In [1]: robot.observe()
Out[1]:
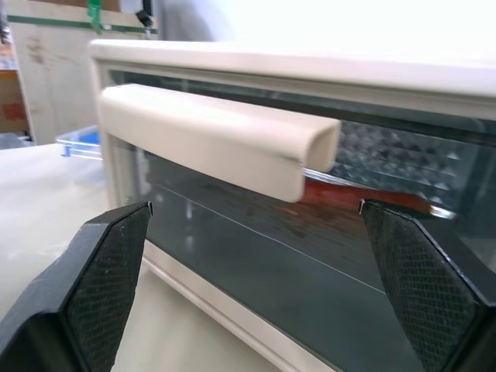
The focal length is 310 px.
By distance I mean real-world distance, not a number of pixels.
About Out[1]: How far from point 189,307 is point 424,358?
about 22.5 centimetres
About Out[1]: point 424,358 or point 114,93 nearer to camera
point 424,358
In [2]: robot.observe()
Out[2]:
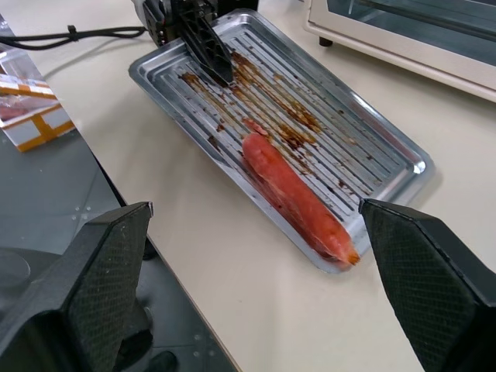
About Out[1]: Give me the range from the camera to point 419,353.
about 7.0 centimetres
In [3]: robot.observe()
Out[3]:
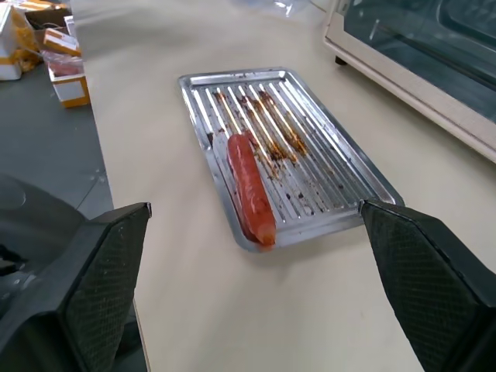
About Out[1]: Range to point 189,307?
about 26.5 centimetres
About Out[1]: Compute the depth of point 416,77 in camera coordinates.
about 10.6 centimetres
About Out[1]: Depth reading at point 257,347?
about 19.4 centimetres
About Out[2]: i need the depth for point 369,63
about 34.4 centimetres
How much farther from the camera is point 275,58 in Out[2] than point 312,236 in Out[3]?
7.8 centimetres
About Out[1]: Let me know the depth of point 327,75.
about 12.4 centimetres
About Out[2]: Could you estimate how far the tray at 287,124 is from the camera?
about 25.7 centimetres
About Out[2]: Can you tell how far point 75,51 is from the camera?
about 38.3 centimetres
